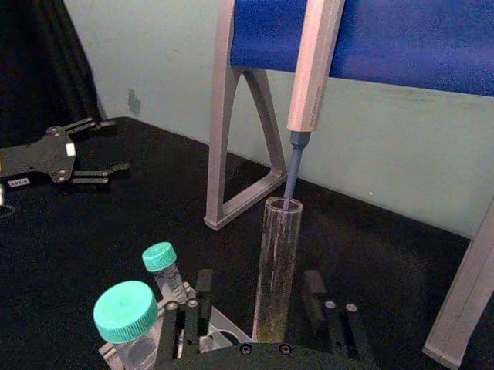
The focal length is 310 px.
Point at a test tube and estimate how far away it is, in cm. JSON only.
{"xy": [282, 211], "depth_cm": 13.9}
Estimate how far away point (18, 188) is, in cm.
32.0
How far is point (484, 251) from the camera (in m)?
0.21
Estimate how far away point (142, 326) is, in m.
0.17
